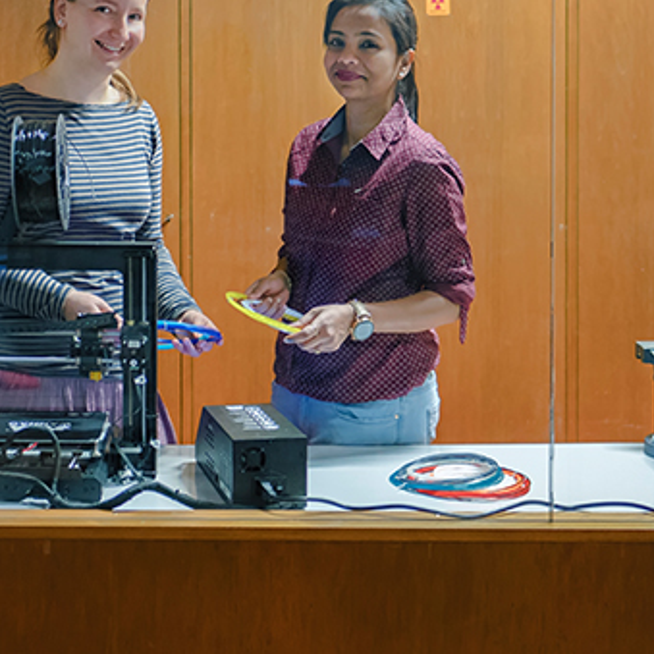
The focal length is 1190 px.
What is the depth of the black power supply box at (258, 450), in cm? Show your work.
Opposite edges: (195, 456), (307, 456)
Physical span ≈ 16.6 cm
Span in the image = 307 - 195 = 112 px
Distance = focal length * physical span / span in the image = 1190 * 16.6 / 112 = 176.4 cm
